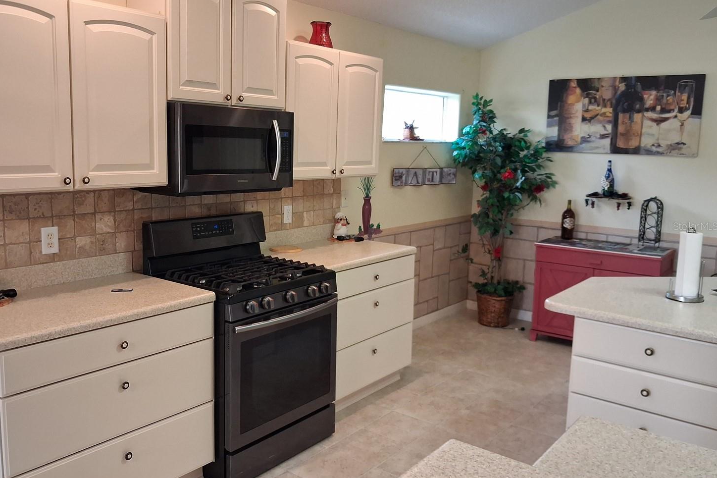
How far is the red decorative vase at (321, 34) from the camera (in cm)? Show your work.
Opposite edges: (321, 21), (321, 46)
Real size ~ 15.3 cm
Size in pixels = 46 - 21 = 25 px
Focal length ~ 620 px
Depth = focal length * real size / size in pixels = 620 * 15.3 / 25 = 379.4 cm
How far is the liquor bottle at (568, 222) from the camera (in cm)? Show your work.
Opposite edges: (569, 199), (567, 239)
Real size ~ 34.2 cm
Size in pixels = sqrt((569 - 567)**2 + (239 - 199)**2) = 40 px
Depth = focal length * real size / size in pixels = 620 * 34.2 / 40 = 530.1 cm
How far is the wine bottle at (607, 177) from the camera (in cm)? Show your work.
Opposite edges: (608, 160), (608, 196)
Real size ~ 29.0 cm
Size in pixels = 196 - 160 = 36 px
Depth = focal length * real size / size in pixels = 620 * 29.0 / 36 = 499.4 cm
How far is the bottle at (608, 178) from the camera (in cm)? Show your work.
Opposite edges: (608, 160), (608, 196)
Real size ~ 29.0 cm
Size in pixels = 196 - 160 = 36 px
Depth = focal length * real size / size in pixels = 620 * 29.0 / 36 = 499.4 cm
